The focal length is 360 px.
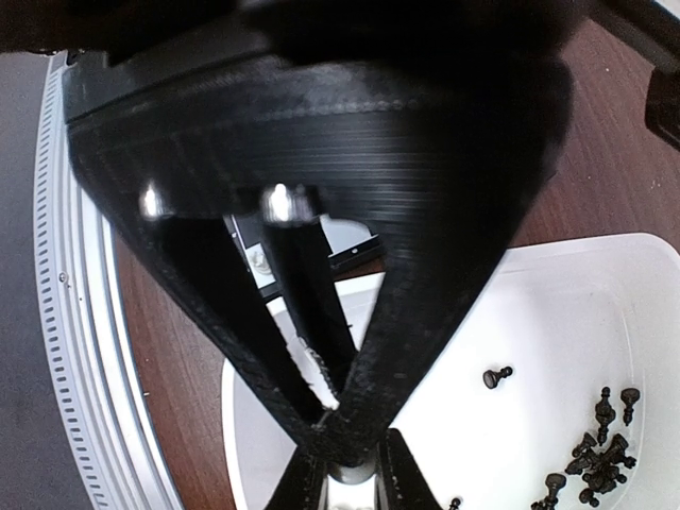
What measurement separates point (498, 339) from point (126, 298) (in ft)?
1.091

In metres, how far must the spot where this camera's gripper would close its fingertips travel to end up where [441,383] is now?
0.194

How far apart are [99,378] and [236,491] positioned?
0.200m

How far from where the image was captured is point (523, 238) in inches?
11.05

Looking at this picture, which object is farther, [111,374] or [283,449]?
[111,374]

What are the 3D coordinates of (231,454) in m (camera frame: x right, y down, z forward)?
(-0.072, 0.127, 0.194)

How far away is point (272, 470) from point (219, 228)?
0.238 m

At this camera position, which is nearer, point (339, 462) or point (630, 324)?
point (339, 462)

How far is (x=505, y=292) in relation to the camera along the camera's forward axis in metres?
0.272

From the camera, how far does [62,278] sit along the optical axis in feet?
0.981

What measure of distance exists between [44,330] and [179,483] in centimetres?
22.1

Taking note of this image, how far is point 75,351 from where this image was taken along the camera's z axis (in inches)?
11.38

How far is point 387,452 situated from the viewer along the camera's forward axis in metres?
0.076

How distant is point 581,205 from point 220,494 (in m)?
0.423

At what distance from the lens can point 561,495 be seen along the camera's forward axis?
0.774 ft

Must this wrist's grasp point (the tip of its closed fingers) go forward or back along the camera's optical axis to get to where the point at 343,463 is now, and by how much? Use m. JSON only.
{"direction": "back", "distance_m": 0.018}

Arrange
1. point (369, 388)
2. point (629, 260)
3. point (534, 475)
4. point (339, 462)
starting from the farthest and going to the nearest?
point (534, 475) > point (629, 260) > point (339, 462) > point (369, 388)

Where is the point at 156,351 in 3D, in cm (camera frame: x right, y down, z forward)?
(-17.1, 8.9, 28.7)

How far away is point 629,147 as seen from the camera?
286mm

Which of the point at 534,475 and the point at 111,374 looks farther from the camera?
the point at 111,374

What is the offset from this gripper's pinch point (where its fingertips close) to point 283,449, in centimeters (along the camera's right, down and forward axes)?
(-5.1, 10.1, 15.9)

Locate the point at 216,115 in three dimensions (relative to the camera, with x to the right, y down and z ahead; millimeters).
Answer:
(-13, -14, 33)

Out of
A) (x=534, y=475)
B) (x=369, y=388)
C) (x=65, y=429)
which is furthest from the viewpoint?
(x=65, y=429)

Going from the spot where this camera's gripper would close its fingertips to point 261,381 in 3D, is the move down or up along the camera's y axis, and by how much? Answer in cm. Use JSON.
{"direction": "up", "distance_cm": 3.0}

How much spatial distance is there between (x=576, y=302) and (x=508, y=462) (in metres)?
0.149

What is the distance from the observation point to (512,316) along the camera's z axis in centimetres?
26.9

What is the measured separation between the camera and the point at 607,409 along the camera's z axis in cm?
23.6
